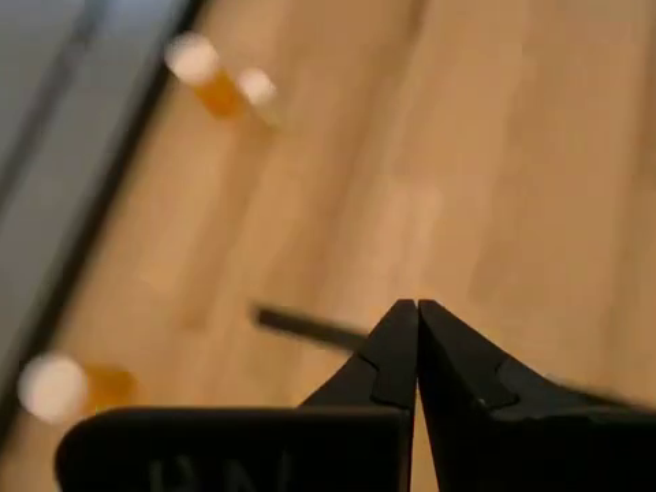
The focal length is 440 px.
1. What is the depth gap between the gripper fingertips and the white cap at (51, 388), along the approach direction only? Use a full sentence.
In the gripper's forward direction, the gap from the tips to the white cap at (51, 388) measures 176 mm.
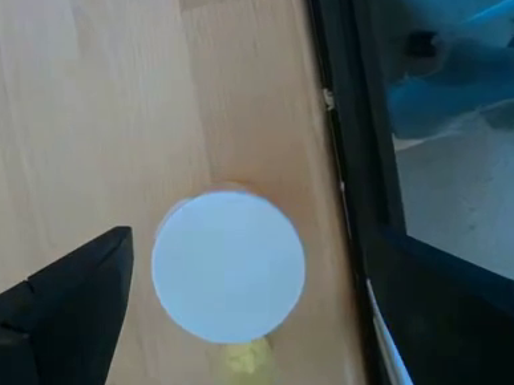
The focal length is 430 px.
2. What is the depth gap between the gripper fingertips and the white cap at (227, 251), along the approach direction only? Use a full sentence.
In the gripper's forward direction, the gap from the tips to the white cap at (227, 251) measures 16 mm.
